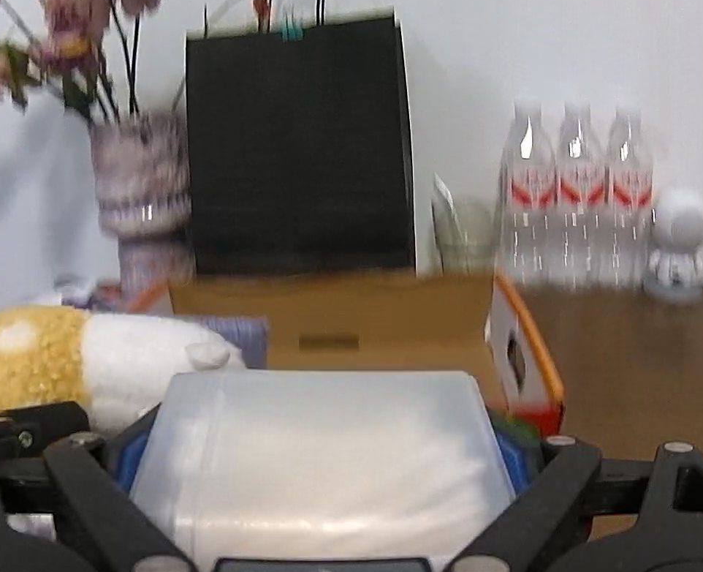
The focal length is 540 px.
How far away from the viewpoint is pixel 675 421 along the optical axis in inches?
14.47

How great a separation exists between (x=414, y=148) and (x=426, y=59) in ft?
0.376

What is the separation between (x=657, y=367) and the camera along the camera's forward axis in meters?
0.451

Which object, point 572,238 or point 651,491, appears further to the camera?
point 572,238

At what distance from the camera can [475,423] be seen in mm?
108

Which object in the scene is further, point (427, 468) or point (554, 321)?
point (554, 321)

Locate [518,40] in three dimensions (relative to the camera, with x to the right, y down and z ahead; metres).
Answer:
(0.209, -0.301, 0.600)

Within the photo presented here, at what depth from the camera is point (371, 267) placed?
0.607 meters

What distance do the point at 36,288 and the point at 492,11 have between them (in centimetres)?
85.1

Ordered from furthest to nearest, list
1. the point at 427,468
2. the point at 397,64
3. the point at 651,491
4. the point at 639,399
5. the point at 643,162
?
the point at 643,162 → the point at 397,64 → the point at 639,399 → the point at 427,468 → the point at 651,491

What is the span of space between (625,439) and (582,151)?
1.212 ft

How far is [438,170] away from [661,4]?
0.382m

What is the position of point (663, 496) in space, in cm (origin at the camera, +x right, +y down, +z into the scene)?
(4.8, 3.2, 6.9)

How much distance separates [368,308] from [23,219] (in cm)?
66.5

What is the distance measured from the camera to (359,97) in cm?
55.1

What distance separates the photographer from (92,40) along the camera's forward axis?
498 millimetres

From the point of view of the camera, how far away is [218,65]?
0.574 metres

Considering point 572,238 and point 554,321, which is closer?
point 554,321

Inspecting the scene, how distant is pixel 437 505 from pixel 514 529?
0.078 ft

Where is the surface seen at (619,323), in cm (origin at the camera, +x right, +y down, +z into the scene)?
(29.7, 4.2, 54.9)

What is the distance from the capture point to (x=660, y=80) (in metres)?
0.579

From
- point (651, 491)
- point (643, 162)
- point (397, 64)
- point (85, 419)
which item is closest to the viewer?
point (651, 491)

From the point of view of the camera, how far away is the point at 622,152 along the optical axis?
1.907 feet
